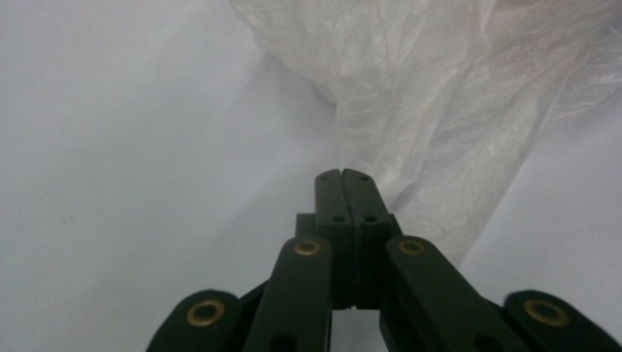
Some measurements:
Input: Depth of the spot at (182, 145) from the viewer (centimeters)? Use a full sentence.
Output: In this image, the depth of the spot at (182, 145) is roughly 13.7 cm.
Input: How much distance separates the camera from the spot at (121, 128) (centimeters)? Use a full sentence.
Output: The estimated depth of the spot at (121, 128) from the camera is 13.8 cm.
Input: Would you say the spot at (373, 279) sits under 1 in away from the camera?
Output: no
